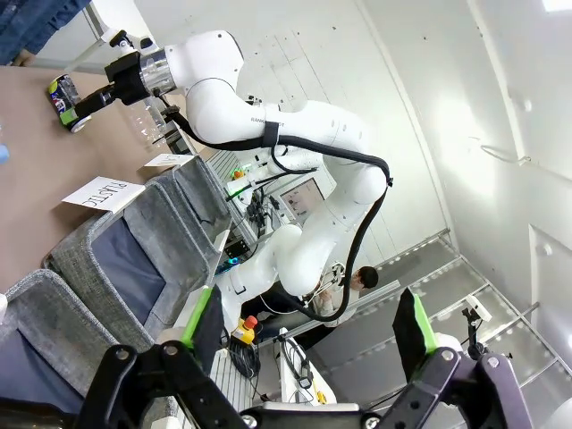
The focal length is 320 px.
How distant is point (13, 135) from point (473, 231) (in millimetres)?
3928

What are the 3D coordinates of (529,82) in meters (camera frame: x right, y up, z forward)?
(1.728, 0.969, 1.684)

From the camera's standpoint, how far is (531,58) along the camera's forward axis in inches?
61.16

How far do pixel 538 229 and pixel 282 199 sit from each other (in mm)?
2407

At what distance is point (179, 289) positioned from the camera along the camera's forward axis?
2.073 ft

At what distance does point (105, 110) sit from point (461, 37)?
2.676 metres

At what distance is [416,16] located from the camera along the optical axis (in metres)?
2.464

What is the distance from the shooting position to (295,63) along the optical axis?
3.214m

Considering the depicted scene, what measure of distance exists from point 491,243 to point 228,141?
136.61 inches

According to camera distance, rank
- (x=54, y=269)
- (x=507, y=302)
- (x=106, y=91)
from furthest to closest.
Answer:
(x=507, y=302), (x=106, y=91), (x=54, y=269)

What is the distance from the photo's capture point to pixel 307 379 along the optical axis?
3.836 feet

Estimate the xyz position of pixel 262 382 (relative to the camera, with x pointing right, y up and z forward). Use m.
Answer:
(-0.093, -0.642, 1.160)

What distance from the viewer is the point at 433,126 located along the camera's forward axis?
10.484 ft

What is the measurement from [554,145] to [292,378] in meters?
2.290

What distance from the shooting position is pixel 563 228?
6.188 ft

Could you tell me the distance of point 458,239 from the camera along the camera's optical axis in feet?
12.206

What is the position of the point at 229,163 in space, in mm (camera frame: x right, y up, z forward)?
(-440, 435, 2462)

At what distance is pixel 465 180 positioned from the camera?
3088mm

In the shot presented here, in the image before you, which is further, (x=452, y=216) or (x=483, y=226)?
(x=452, y=216)

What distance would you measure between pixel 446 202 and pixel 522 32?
2.439 metres

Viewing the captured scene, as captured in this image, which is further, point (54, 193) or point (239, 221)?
point (239, 221)

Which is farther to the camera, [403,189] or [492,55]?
[403,189]

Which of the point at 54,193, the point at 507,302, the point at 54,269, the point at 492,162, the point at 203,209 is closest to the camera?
the point at 54,269
